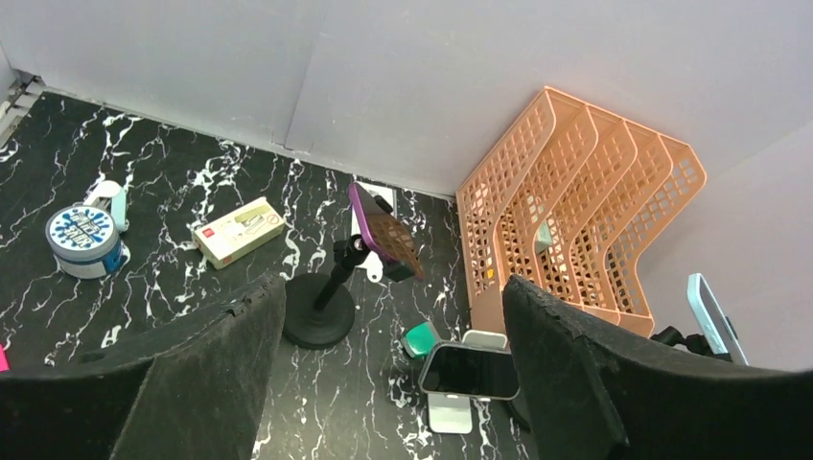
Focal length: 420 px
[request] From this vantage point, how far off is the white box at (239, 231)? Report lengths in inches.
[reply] roughly 22.4 in
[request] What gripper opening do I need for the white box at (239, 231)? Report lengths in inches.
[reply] roughly 2.3 in
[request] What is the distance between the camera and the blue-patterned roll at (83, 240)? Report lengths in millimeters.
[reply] roughly 454 mm
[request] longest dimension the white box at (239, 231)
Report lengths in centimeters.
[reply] roughly 11.6 cm
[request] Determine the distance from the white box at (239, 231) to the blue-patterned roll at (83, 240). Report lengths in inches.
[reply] roughly 6.8 in
